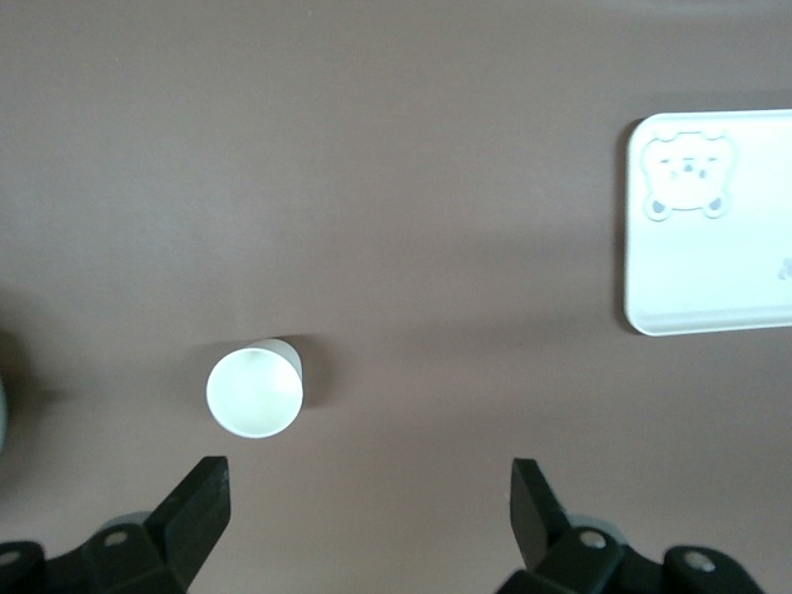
[request] does the gripper's pointing line pass within 0.05 m of the cup near column 254, row 384
[reply] no
